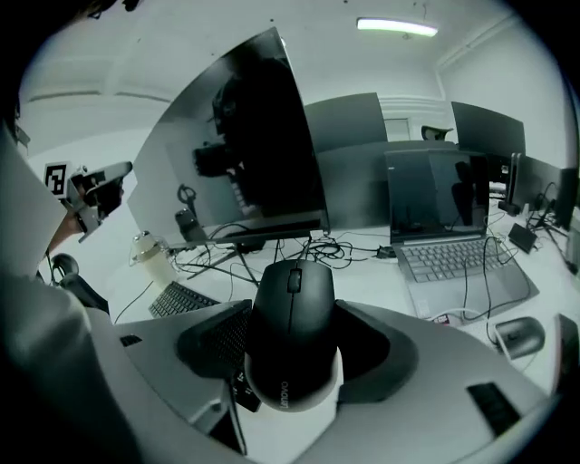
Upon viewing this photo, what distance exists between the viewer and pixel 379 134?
0.379 meters

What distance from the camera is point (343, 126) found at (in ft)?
1.337

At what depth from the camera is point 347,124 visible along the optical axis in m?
0.401

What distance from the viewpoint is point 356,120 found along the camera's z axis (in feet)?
1.261

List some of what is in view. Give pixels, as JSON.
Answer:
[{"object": "black mouse", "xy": [292, 333]}, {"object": "keyboard", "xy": [185, 299]}]
